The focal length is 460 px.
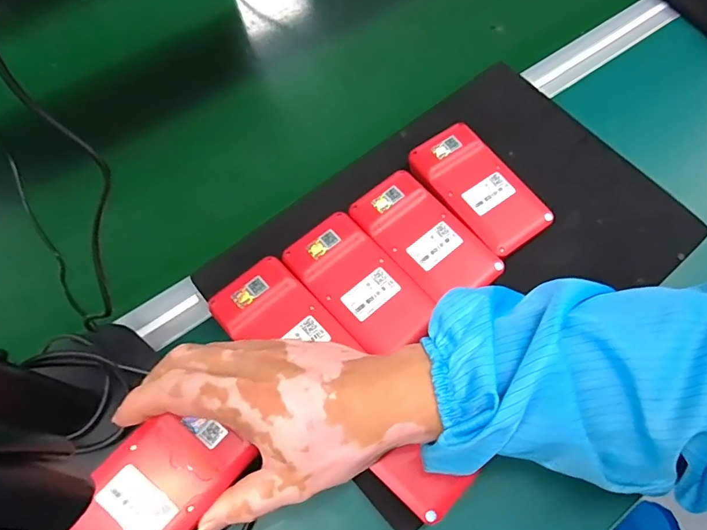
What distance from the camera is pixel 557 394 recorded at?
0.748 feet

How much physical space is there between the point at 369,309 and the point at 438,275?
0.058 meters

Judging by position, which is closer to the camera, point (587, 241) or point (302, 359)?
point (302, 359)

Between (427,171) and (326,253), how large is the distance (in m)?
0.109

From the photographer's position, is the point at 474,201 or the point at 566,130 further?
the point at 566,130

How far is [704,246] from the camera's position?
1.566 ft

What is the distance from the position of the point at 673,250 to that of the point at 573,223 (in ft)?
0.280

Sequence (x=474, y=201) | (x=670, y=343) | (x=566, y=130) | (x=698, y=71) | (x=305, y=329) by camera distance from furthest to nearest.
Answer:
(x=698, y=71) > (x=566, y=130) > (x=474, y=201) > (x=305, y=329) > (x=670, y=343)

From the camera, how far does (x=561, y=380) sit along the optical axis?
0.743 feet

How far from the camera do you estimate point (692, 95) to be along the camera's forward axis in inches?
18.06

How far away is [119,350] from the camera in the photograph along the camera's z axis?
345 mm

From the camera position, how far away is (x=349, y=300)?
34.1cm

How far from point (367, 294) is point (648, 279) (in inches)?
8.88

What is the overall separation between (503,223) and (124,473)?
11.94 inches

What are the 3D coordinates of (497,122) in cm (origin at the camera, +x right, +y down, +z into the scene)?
(13.5, -12.9, 42.4)

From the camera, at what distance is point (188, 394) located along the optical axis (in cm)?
24.3

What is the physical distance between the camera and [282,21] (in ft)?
3.116

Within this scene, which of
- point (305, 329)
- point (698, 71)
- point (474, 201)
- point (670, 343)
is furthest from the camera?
point (698, 71)

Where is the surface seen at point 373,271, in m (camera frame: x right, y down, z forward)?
(0.017, 0.006, 0.350)

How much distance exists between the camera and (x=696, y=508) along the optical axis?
0.834ft

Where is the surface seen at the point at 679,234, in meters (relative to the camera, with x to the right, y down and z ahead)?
(0.274, -0.026, 0.359)

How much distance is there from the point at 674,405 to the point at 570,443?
0.194ft

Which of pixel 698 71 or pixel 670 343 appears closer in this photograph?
pixel 670 343
